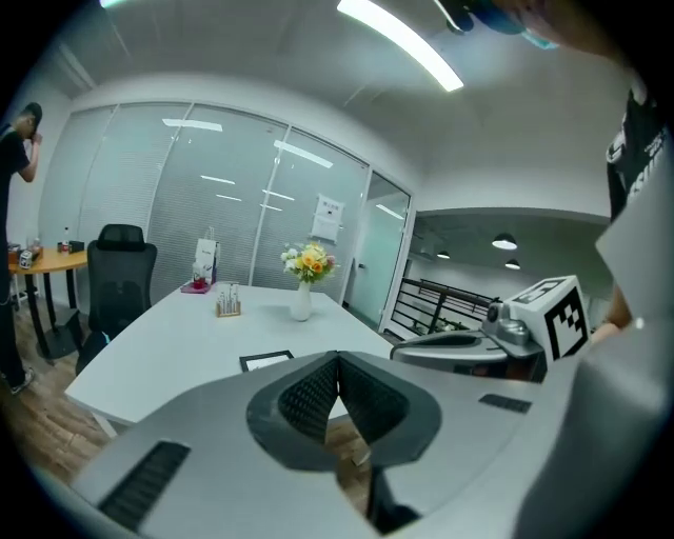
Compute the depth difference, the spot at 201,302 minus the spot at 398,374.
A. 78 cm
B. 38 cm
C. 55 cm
C.
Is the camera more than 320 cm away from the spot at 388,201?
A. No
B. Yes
A.
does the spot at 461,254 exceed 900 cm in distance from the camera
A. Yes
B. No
B.
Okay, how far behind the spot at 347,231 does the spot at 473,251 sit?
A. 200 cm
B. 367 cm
A.
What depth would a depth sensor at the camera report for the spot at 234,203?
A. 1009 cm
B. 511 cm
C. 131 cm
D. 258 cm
C.
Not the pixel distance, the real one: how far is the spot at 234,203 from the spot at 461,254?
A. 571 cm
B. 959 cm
A.
